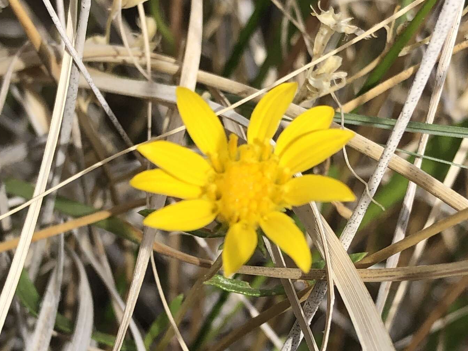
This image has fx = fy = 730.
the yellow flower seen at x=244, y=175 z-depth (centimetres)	8
